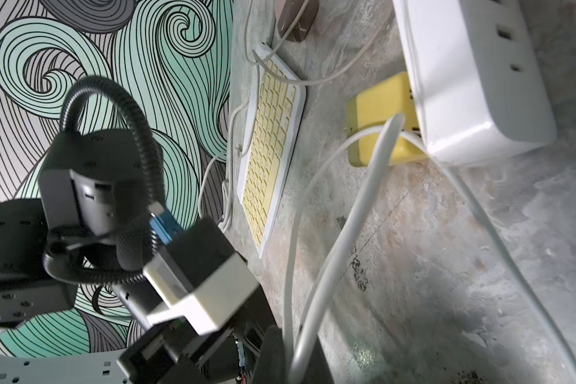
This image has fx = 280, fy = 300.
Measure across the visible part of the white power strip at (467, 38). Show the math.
Physical span ≈ 4.4 cm
Opposite edges: (404, 53), (525, 26)
Apparent span = √((525 - 404)² + (53 - 26)²) = 124 px
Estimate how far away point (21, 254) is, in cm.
20.5
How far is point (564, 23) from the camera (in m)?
0.10
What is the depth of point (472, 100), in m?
0.09
